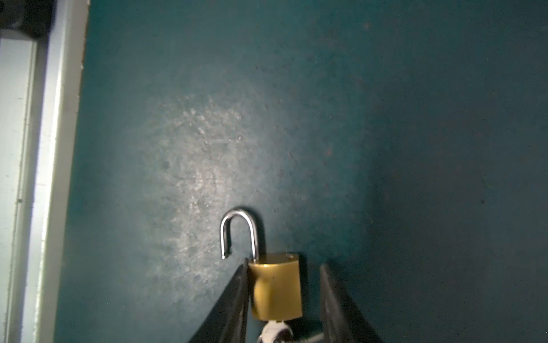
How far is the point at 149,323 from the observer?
0.338 feet

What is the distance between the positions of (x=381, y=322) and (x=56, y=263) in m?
0.176

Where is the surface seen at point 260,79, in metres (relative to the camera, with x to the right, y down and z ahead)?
(-0.012, -0.042, 0.100)

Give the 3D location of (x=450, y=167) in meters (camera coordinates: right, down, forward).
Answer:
(0.082, 0.001, 0.095)

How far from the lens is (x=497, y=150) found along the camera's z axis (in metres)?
0.094

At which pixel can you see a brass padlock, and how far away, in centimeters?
[276,290], 8.7 centimeters

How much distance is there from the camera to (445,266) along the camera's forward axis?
0.095m

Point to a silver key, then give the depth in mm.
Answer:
(276, 331), 90 mm

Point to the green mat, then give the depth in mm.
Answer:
[295, 119], 99 mm

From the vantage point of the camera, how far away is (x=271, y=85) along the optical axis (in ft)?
0.326

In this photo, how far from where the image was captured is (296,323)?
0.324ft

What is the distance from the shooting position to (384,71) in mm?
96

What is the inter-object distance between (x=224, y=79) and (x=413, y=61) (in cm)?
9.6

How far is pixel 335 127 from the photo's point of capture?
9.8 centimetres

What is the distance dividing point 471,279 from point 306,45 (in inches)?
5.37

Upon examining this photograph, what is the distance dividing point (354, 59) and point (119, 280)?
0.165m

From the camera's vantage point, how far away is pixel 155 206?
0.103 metres
